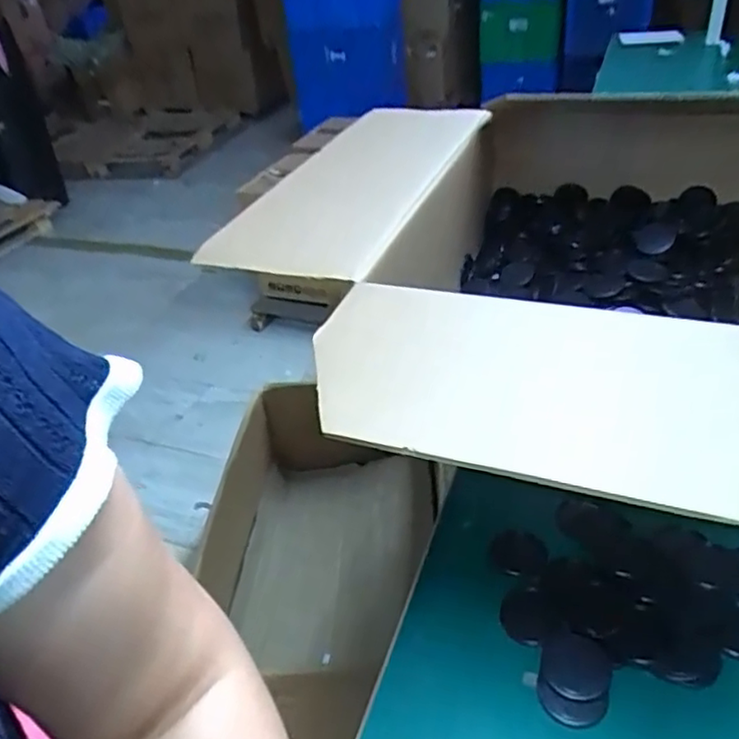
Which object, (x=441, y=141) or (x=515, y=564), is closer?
(x=515, y=564)

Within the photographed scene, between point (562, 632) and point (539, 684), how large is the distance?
49mm

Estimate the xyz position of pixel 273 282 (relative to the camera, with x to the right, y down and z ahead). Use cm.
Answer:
(-34.9, -31.6, 232.1)

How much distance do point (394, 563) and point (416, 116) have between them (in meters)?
0.84

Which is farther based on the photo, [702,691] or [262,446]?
[262,446]

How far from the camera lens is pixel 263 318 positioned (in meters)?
2.36

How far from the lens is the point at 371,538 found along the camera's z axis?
1.33 metres

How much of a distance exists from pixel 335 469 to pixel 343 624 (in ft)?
1.21

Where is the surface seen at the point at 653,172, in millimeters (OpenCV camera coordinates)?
(470, -327, 1058)

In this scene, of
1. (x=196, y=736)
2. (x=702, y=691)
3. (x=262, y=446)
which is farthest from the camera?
(x=262, y=446)

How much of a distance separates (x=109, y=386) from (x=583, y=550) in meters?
0.48

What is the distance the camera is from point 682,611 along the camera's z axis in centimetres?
52.8

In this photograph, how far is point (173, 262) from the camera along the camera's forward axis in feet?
8.91

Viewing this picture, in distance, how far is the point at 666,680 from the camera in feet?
1.61

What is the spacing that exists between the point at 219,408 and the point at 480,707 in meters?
1.74

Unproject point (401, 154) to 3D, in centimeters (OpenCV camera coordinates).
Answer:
(5.9, -40.0, 118.6)

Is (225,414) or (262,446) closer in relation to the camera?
(262,446)

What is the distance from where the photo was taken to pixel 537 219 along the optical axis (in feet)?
3.45

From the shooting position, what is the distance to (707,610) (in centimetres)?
52.9

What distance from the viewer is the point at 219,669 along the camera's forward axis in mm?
272

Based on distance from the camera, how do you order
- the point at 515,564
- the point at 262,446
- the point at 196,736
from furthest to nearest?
the point at 262,446 → the point at 515,564 → the point at 196,736

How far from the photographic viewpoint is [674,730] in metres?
0.46

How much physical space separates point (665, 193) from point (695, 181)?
50 mm
